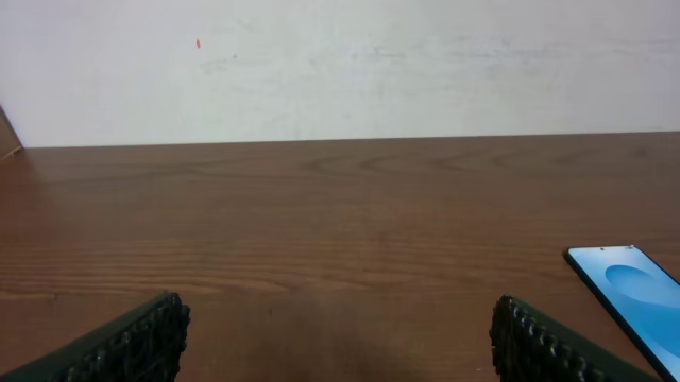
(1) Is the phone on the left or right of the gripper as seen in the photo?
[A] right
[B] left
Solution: A
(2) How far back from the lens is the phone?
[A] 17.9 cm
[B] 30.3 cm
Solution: B
